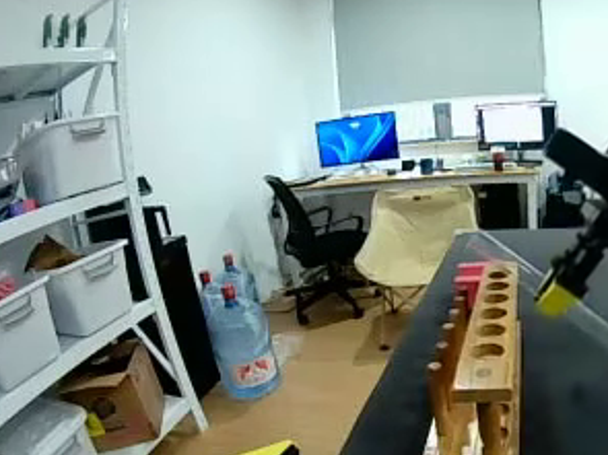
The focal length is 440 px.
Comparing the spot at pixel <466, 95> with the rack @ <477, 373>, the object at greater depth is the spot at pixel <466, 95>.
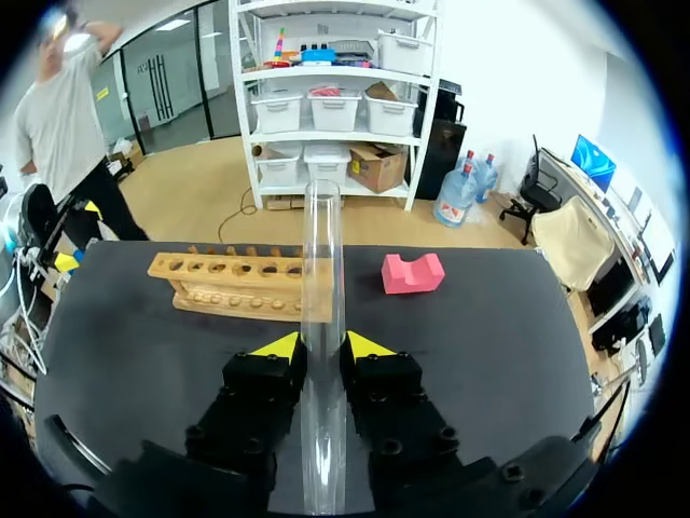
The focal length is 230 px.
Comparing the test tube @ <321, 236> with the spot at pixel <494, 364>, the object at greater depth is the spot at pixel <494, 364>.
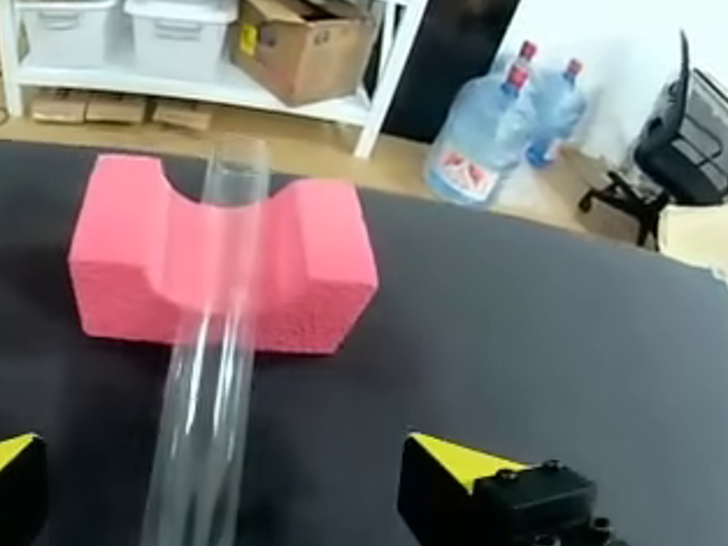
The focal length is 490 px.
Comparing the spot at pixel <408, 166> with the spot at pixel <226, 273>, the object at greater depth is the spot at pixel <408, 166>.
